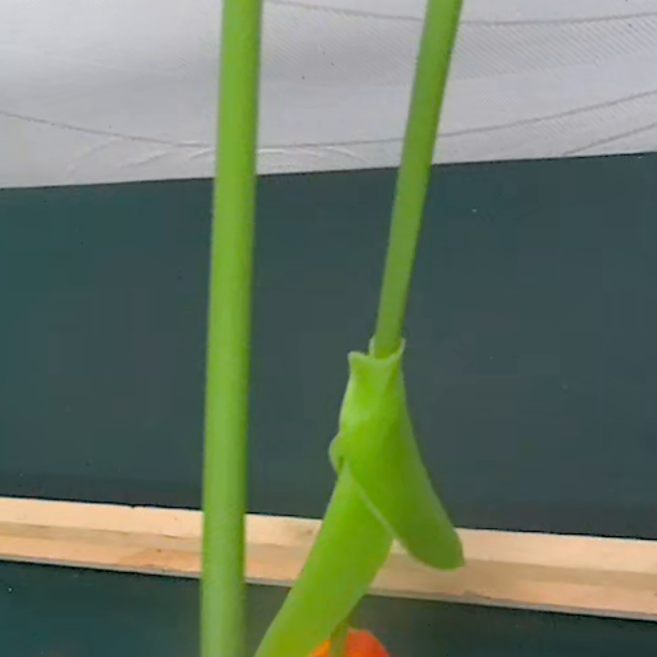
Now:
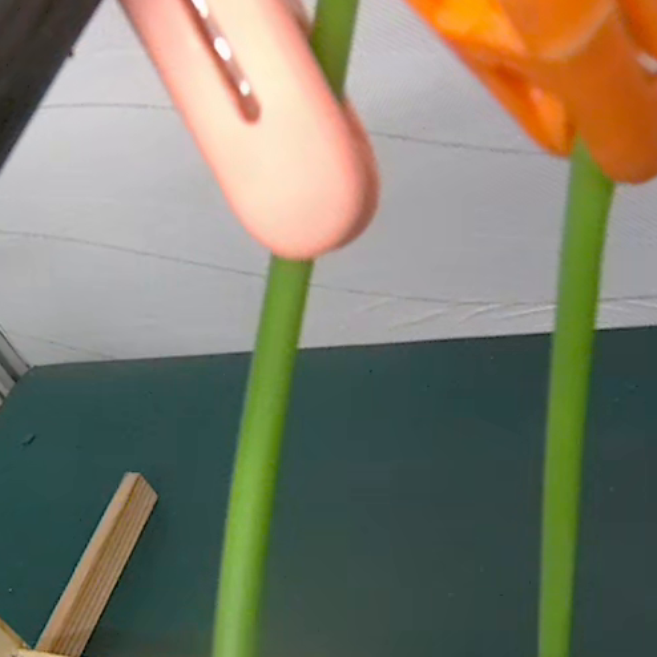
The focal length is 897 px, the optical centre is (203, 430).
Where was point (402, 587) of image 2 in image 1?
[115, 403]
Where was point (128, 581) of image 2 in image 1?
out of view
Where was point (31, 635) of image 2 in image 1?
out of view
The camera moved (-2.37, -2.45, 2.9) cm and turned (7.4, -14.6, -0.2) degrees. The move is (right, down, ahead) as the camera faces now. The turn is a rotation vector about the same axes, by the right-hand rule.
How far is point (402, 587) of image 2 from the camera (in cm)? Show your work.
Match in image 1: (115, 403)
Lens distortion: small, but non-square pixels can throw off triangulation
Estimated depth ≈ 45.4 cm
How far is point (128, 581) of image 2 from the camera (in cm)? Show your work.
Match in image 1: out of view, so can't triangulate
Estimated depth ≈ 54.7 cm
